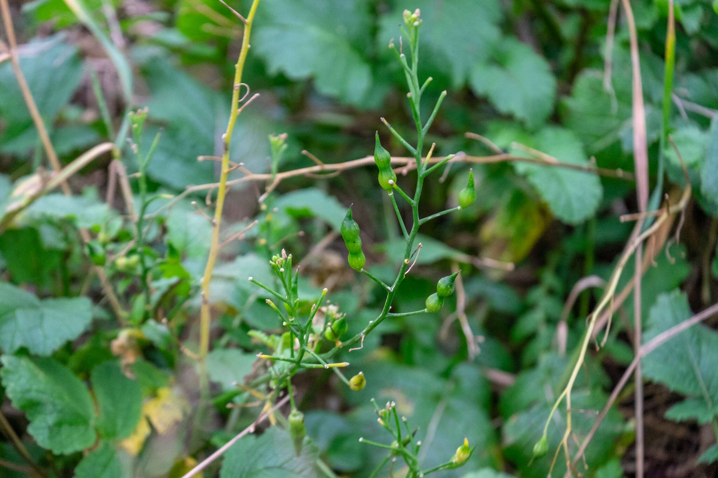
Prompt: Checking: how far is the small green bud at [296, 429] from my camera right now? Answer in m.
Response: roughly 0.267 m

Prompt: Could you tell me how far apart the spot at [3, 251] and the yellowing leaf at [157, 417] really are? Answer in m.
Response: roughly 0.135 m

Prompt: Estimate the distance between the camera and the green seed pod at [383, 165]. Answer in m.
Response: roughly 0.242 m

